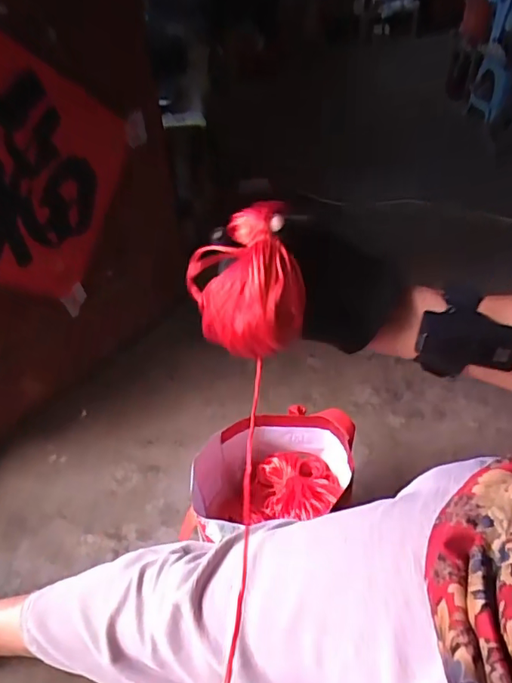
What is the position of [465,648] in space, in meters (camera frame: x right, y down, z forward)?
(0.124, 0.181, 0.297)

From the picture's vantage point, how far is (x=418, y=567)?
369 millimetres

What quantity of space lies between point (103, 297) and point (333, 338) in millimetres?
805

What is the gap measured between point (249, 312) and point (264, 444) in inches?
16.87

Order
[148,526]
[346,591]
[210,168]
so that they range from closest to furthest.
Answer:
[346,591]
[148,526]
[210,168]

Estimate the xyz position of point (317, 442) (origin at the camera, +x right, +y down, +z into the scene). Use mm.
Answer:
(90, 147, 735)

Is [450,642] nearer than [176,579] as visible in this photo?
Yes

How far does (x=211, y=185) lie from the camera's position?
4.424ft

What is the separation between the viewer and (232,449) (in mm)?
719

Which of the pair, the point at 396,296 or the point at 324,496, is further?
the point at 324,496

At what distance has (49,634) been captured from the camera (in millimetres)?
577

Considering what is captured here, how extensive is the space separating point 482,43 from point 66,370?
1.914 m

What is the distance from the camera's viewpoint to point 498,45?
1654 mm

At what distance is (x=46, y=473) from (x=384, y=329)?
2.443 ft

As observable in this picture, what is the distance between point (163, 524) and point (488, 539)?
0.617m

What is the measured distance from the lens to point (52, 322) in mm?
1012

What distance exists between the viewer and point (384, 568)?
38.6 centimetres

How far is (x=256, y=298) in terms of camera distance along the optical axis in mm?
349

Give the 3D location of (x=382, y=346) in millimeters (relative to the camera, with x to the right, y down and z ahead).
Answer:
(106, 4, 422)

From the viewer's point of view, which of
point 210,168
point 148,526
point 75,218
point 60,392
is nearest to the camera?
point 148,526

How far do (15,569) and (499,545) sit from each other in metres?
0.761

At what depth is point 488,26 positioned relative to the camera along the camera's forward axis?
6.044 feet
